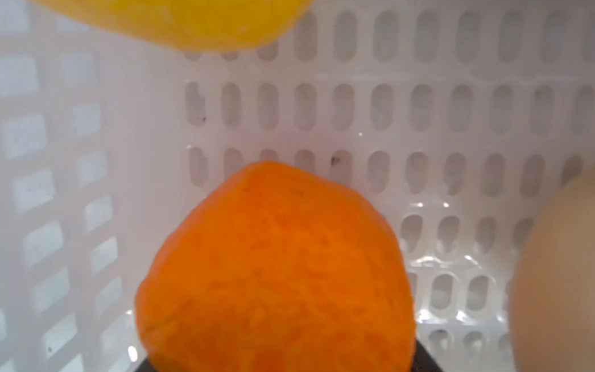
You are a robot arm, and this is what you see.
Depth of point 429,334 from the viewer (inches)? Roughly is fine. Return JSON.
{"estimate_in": 5}
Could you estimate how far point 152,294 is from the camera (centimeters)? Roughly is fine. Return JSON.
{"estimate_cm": 8}
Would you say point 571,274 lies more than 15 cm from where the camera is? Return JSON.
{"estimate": false}
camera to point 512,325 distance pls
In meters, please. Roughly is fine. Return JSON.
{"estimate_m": 0.08}
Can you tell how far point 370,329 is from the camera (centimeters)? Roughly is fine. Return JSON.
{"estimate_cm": 7}
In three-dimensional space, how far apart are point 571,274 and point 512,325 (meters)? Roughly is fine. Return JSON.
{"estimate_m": 0.02}
